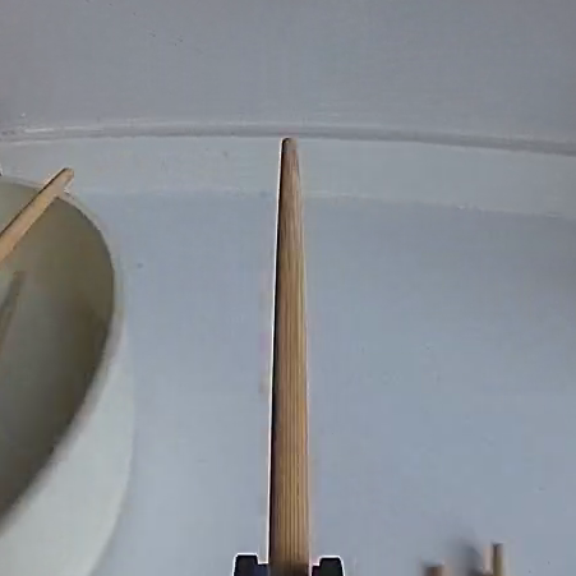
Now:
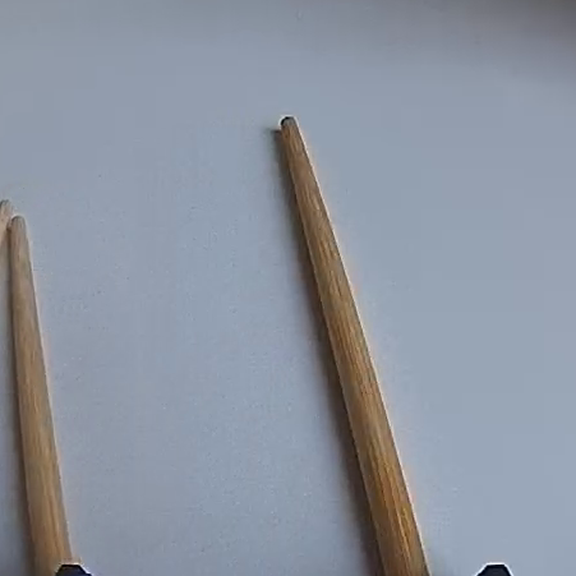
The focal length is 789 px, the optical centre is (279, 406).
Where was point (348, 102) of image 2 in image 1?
out of view
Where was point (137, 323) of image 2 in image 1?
out of view
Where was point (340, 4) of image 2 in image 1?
out of view
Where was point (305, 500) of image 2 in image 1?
out of view
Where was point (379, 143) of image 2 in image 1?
out of view
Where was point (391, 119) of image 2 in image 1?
out of view
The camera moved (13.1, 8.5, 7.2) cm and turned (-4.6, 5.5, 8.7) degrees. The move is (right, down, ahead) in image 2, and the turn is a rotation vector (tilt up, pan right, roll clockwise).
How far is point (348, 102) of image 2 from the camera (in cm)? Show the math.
Match in image 1: out of view, so can't triangulate
Estimated depth ≈ 22.1 cm
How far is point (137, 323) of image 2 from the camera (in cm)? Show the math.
Match in image 1: out of view, so can't triangulate
Estimated depth ≈ 17.8 cm
